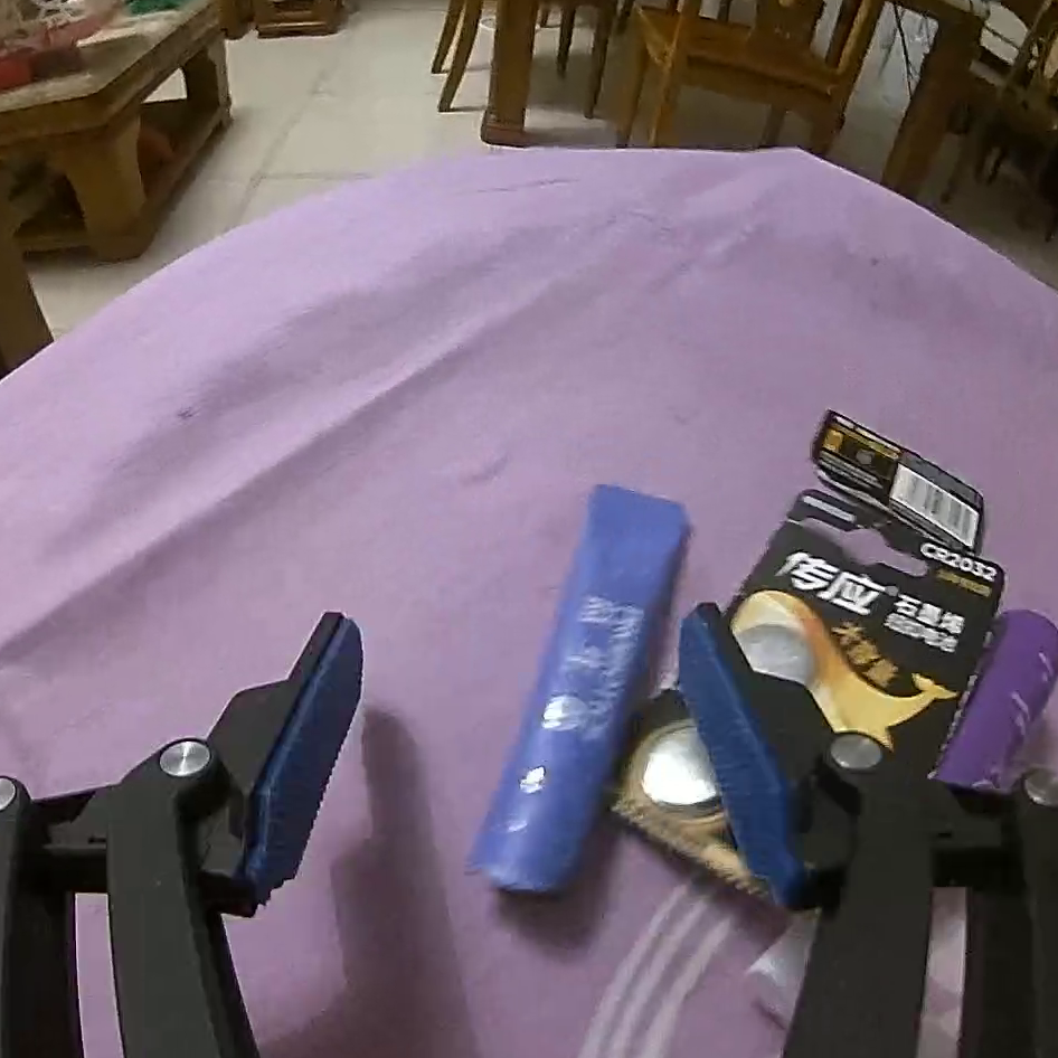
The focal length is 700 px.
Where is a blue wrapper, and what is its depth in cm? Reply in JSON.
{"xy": [587, 691], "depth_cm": 12.1}
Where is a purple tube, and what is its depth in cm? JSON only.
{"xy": [1012, 697], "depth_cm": 11.2}
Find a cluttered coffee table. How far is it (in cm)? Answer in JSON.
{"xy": [11, 76], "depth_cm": 101.1}
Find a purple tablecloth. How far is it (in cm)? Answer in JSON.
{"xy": [336, 400], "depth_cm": 17.5}
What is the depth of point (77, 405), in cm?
16.4
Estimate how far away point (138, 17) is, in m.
1.254
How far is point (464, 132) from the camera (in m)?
1.872
